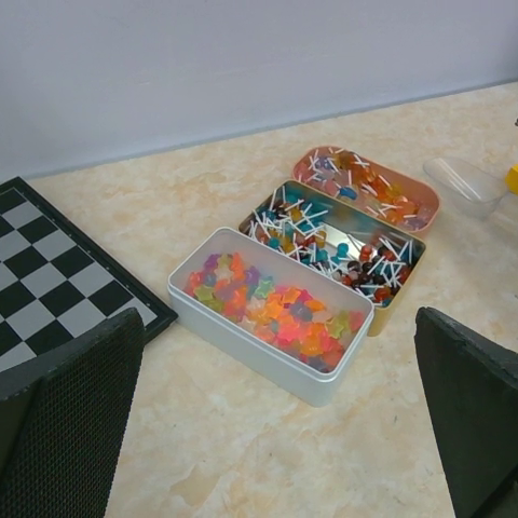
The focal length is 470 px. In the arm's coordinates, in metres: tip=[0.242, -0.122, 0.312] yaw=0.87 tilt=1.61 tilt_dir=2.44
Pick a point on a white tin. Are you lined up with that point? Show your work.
White tin: pixel (275, 308)
Spot straight below the gripper: below the picture
Gap right in the picture ≈ 0.006 m
Gap up in the picture ≈ 0.210 m
Picture right, in the arm's axes = (cos(yaw), sin(yaw)) = (cos(0.87), sin(0.87)) = (0.645, 0.764)
Picture up, in the arm's axes = (-sin(yaw), cos(yaw)) = (-0.764, 0.645)
Move = gap right · picture right + gap up · picture up = 0.006 · (0.645, 0.764) + 0.210 · (-0.764, 0.645) = (-0.157, 0.140) m
New position = tip + move = (0.242, -0.122) + (-0.157, 0.140) = (0.085, 0.018) m
Length of the move = √((-0.157)² + 0.140²) = 0.210 m
Lined up (within 0.02 m)? 0.210 ≥ 0.02, so no
